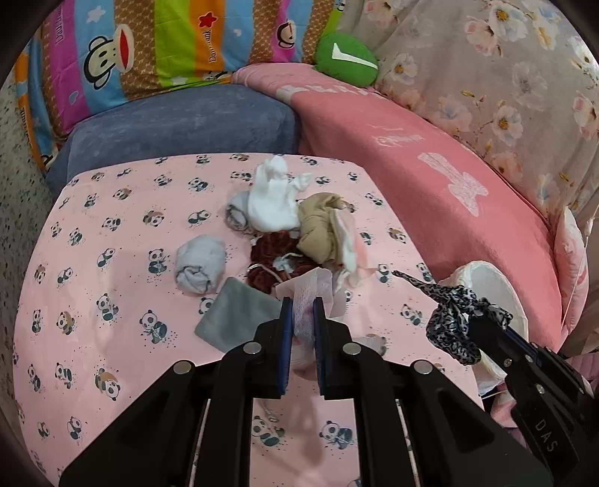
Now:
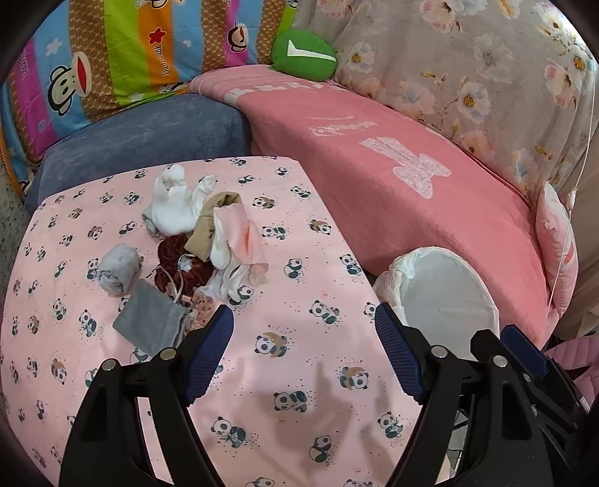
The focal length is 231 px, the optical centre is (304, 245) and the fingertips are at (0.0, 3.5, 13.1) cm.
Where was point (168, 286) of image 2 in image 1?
[275, 287]
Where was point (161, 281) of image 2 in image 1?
[264, 282]
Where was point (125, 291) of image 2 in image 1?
[210, 290]
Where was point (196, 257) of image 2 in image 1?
[306, 257]
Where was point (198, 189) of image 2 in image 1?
[292, 185]
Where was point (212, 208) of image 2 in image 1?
[320, 207]
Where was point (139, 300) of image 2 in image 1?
[231, 302]
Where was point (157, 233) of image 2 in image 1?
[243, 227]
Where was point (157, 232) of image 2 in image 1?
[246, 225]
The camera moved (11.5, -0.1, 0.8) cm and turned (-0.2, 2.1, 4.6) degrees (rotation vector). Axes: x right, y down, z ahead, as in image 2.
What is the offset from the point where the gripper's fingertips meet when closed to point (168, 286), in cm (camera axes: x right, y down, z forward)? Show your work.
Same point in image 1: (275, 287)
Lens distortion: too large to triangulate
Depth by eye ≈ 21.7 cm
Right of the camera ≈ -14.8 cm
Down from the camera ≈ 4.4 cm
Offset = (right, down, depth) - fingertips = (-14.8, 4.4, 21.7) - (0.0, 3.5, 13.1) = (-14.8, 0.9, 8.6) cm
Would closing now pinch that exact spot? no
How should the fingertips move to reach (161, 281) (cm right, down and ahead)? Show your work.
Same point in image 1: (264, 282)
Lens distortion: too large to triangulate
Depth by eye ≈ 22.3 cm
Right of the camera ≈ -16.2 cm
Down from the camera ≈ 4.1 cm
Offset = (right, down, depth) - fingertips = (-16.2, 4.1, 22.3) - (0.0, 3.5, 13.1) = (-16.2, 0.6, 9.2) cm
Would closing now pinch that exact spot? no
